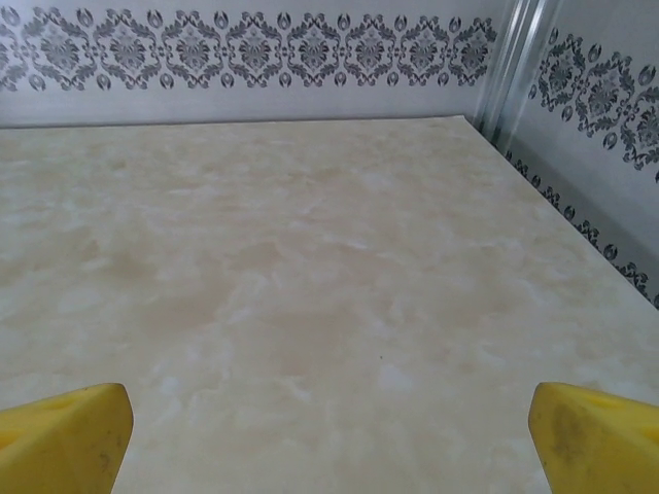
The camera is 18.8 cm above the work surface.
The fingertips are 10.0 cm off the work surface.
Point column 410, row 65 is 5.6 cm above the work surface.
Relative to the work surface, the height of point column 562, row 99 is 5.2 cm.
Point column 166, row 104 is 1.8 cm above the work surface.
